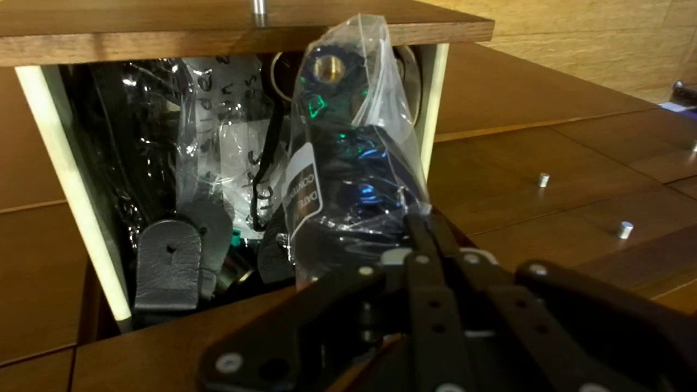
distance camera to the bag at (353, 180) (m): 0.17
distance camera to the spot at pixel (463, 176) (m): 0.57
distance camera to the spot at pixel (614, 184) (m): 0.57
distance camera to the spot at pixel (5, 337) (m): 0.32
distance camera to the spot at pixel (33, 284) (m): 0.37
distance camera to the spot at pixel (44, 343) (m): 0.32
